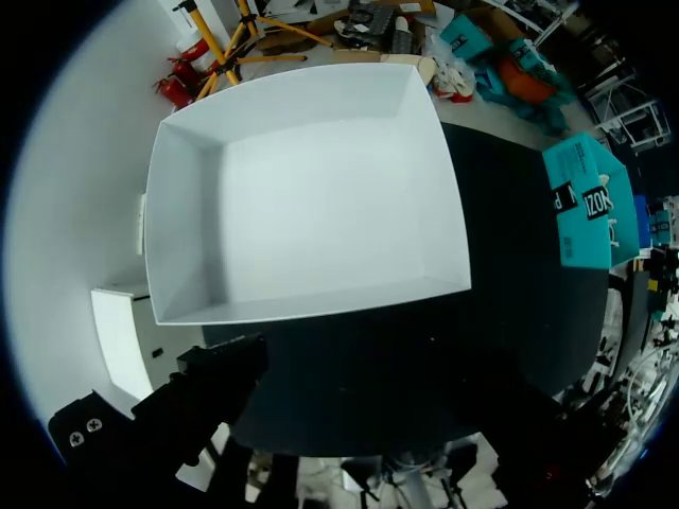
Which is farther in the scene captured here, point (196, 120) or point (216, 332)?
point (216, 332)

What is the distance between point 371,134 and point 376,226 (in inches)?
6.36

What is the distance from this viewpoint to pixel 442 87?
0.322 m

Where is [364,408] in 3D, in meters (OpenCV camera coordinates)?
(0.035, 0.274, 0.348)

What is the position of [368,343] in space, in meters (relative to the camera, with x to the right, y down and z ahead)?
(0.038, 0.135, 0.346)

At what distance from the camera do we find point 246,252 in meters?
0.339

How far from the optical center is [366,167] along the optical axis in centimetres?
33.7

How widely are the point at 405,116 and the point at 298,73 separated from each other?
0.173m

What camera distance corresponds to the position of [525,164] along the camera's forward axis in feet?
1.132

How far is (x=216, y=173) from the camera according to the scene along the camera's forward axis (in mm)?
335

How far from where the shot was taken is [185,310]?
0.880 feet

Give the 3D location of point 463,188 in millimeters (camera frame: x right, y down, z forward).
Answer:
(209, -128, 345)

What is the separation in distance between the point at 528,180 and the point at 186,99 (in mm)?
840

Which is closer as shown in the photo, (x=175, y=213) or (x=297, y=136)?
(x=175, y=213)

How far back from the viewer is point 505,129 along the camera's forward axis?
35.5 cm

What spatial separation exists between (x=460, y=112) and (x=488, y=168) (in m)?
0.139

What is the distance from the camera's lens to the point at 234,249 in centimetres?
33.8

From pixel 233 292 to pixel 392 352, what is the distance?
0.282m

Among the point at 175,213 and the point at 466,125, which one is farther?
the point at 466,125

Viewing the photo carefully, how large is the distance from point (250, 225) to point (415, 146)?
280 mm

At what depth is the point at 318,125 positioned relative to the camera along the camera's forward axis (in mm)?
334
